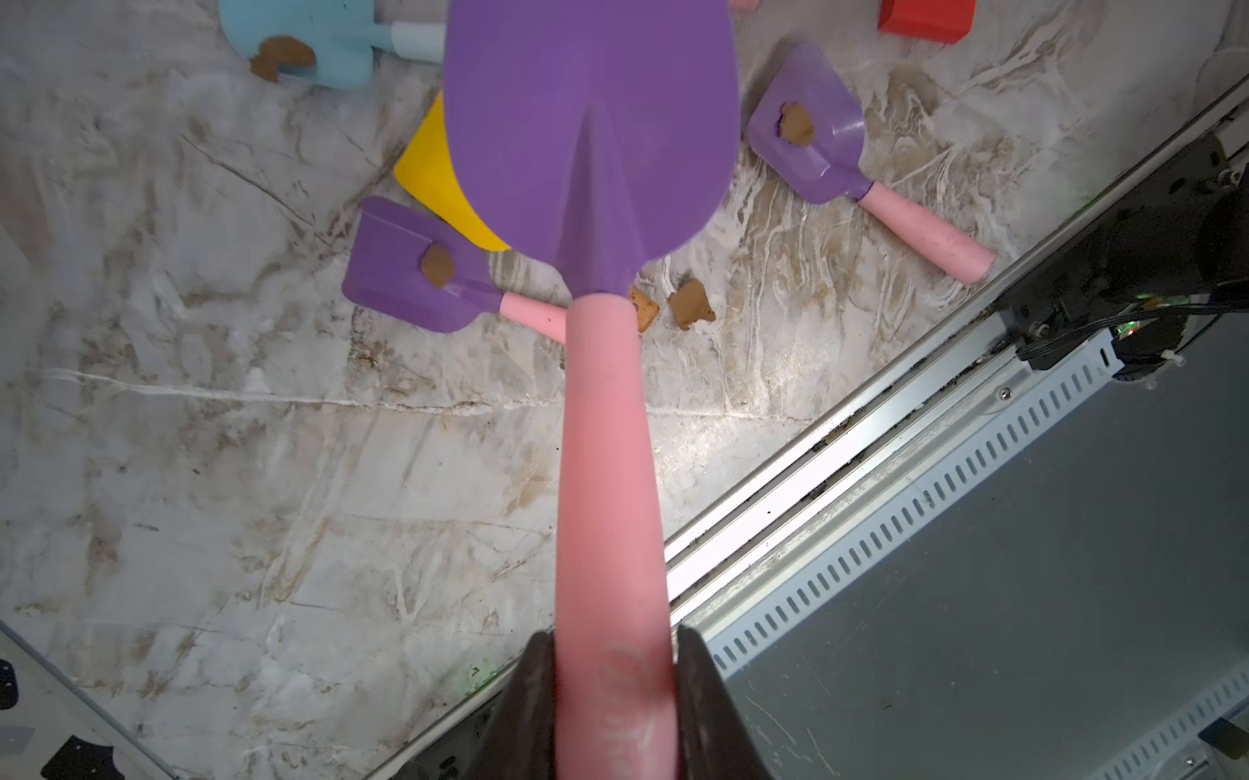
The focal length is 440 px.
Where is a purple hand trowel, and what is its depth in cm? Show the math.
Location: (388, 283)
Edges: (441, 332), (473, 244)
Apparent size = √((473 − 441)² + (332 − 244)²) = 94 px
True size ≈ 6.1 cm
Depth = focal length × true size ÷ apparent size = 440 × 6.1 ÷ 94 = 28.6 cm
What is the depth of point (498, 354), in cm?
32.2
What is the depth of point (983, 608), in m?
0.393
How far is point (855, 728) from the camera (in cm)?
40.0
